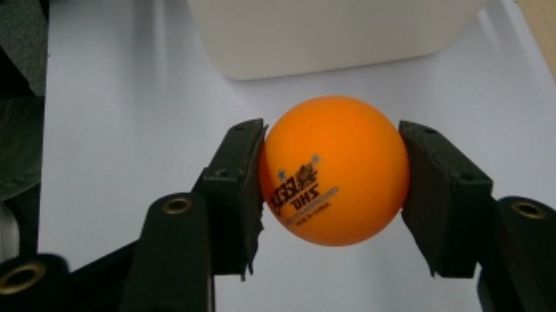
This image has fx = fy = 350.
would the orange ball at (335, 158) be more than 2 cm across Yes.
